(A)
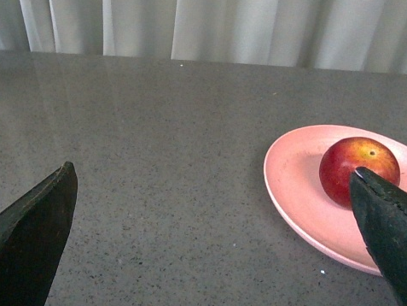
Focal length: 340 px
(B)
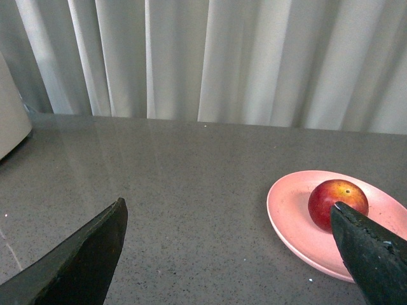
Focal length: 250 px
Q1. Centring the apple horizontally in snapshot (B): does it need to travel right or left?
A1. left

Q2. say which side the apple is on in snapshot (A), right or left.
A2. right

